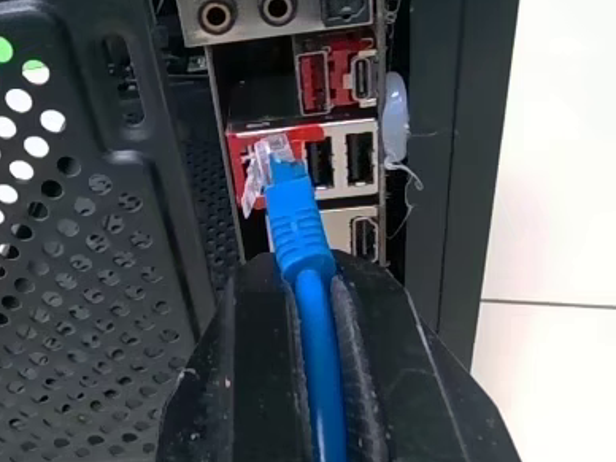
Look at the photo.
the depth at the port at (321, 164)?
13.9 cm
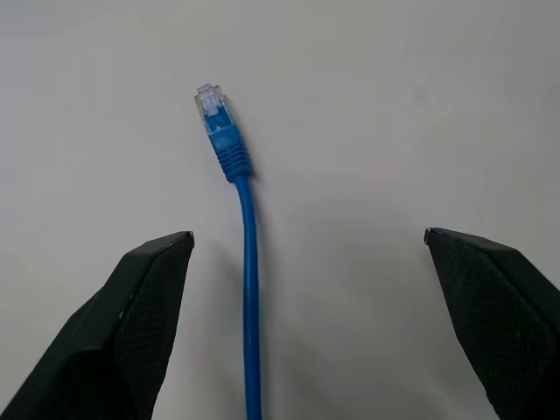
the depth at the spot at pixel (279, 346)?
10.8 cm
